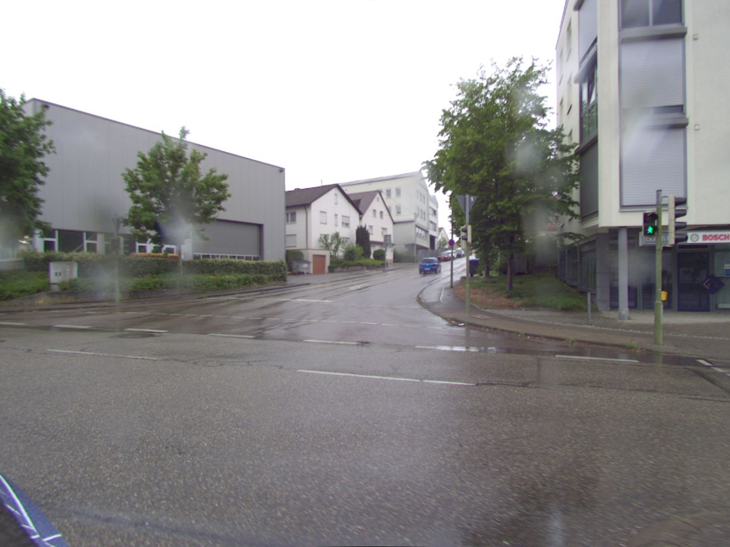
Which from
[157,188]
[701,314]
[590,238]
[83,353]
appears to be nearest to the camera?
[83,353]

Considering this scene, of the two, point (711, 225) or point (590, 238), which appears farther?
point (590, 238)

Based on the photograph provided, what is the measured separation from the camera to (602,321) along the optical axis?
14.7 meters

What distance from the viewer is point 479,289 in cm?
2320

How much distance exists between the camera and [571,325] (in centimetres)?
1389

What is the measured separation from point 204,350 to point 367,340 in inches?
162

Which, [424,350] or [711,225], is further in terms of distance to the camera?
[711,225]

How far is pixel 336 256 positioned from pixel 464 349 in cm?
4430

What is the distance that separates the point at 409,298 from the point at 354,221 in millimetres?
38677

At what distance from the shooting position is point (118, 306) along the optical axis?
21732 millimetres

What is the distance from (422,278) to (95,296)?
86.9ft

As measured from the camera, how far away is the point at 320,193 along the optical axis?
193 feet

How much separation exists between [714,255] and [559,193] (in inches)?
223

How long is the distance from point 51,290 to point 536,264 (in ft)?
91.6

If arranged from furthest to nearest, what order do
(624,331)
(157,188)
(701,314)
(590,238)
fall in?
(157,188), (590,238), (701,314), (624,331)

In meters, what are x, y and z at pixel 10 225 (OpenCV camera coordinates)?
(-17.32, -2.28, 22.70)

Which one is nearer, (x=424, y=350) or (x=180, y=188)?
(x=424, y=350)

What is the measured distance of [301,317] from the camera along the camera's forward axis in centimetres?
1733

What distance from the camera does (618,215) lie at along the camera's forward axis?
1410 centimetres

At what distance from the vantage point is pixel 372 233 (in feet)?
242

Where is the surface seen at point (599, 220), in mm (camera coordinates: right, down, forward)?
(7997, -1750, 15302)

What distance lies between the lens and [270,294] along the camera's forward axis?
28.0 meters

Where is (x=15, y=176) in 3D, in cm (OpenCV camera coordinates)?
(-1697, -461, 2250)
